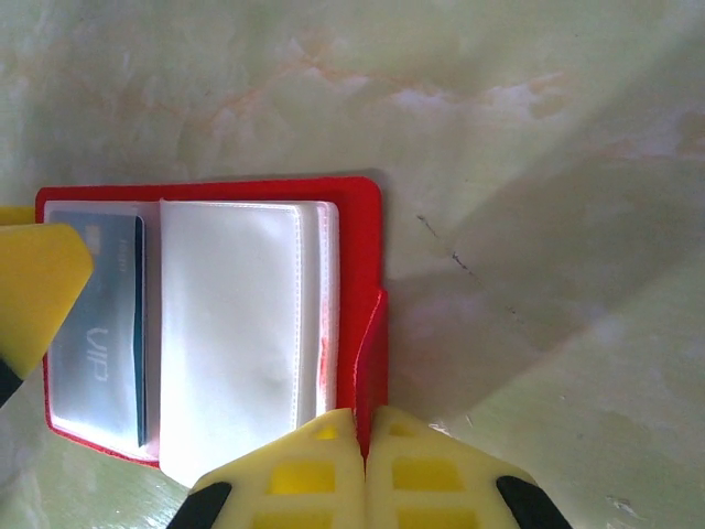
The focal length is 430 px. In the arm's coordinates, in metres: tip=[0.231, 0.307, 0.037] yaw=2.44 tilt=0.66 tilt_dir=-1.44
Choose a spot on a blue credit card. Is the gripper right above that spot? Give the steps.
Blue credit card: pixel (96, 352)
Going straight down, the gripper lands at: (409, 399)
Gap right in the picture ≈ -0.117 m
Gap up in the picture ≈ 0.006 m
Picture right, in the arm's axes = (cos(yaw), sin(yaw)) = (cos(2.44), sin(2.44)) = (-0.764, 0.645)
Picture up, in the arm's axes = (-sin(yaw), cos(yaw)) = (-0.645, -0.764)
Move = gap right · picture right + gap up · picture up = -0.117 · (-0.764, 0.645) + 0.006 · (-0.645, -0.764) = (0.086, -0.080) m
Target = tip + move = (0.231, 0.307) + (0.086, -0.080) = (0.317, 0.227) m
Distance to move = √(0.086² + (-0.080)²) = 0.117 m
Lined up (within 0.02 m)? 0.117 ≥ 0.02, so no
